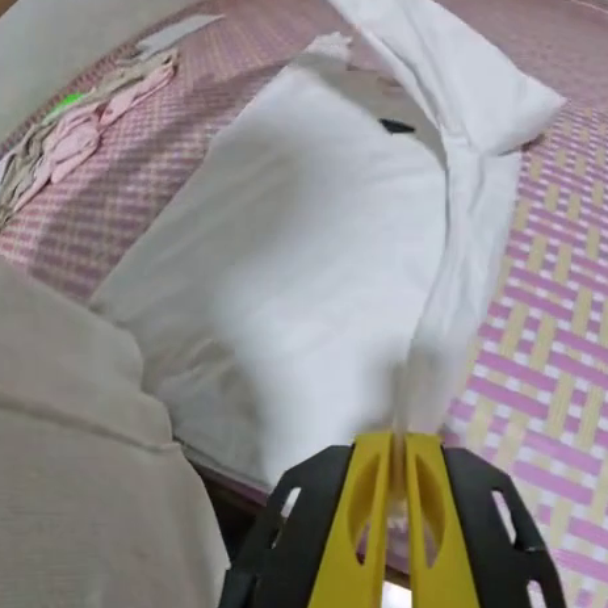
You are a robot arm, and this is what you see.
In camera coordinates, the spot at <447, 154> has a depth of 0.552 m.
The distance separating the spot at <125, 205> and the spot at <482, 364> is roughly 0.695 m.
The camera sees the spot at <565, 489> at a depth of 0.260 m.
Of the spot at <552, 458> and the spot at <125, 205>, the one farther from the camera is the spot at <125, 205>.
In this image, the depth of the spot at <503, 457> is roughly 0.296 m.
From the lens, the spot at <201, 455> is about 0.372 m away.
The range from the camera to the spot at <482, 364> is 0.357 m.
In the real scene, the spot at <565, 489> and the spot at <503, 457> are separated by 0.073 m, point to point.
